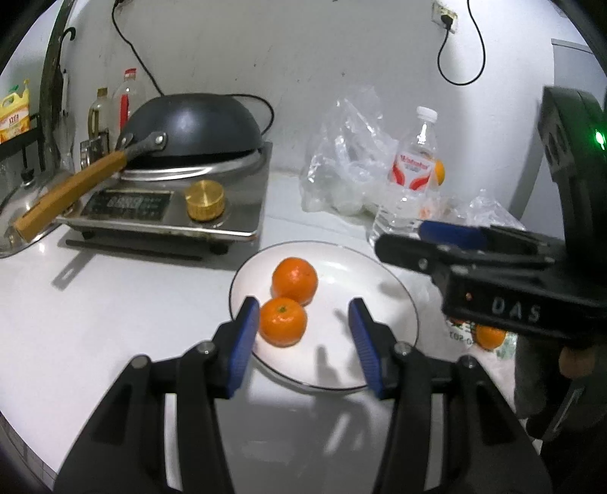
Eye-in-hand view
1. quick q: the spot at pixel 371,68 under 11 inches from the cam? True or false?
False.
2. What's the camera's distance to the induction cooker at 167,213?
Depth: 8.2 inches.
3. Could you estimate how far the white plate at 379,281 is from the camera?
It's 9.9 inches away.
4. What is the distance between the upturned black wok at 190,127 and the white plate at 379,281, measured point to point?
approx 13.2 inches
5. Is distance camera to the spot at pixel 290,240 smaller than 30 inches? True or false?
True.
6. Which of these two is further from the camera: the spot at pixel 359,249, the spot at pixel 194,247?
The spot at pixel 359,249 is further.
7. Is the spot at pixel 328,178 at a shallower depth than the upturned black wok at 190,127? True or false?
False.
